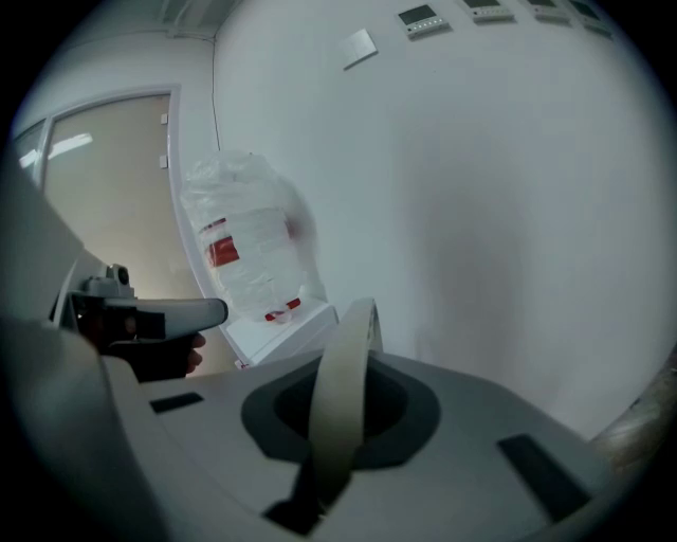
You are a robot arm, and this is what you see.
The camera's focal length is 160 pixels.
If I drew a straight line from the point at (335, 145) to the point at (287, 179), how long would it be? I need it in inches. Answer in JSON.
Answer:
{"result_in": 7.5}
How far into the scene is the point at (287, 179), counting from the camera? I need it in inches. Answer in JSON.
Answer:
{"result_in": 16.4}
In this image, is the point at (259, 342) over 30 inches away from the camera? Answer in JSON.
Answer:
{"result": false}
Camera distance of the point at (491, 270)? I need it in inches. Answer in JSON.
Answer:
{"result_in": 8.5}
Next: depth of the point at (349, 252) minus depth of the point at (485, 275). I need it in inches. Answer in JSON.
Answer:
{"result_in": 6.4}
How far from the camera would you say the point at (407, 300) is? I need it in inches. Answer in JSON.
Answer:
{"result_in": 13.4}
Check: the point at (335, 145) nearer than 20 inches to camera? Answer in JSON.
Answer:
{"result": true}
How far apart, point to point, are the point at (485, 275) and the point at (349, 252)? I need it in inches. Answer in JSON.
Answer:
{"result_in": 11.4}
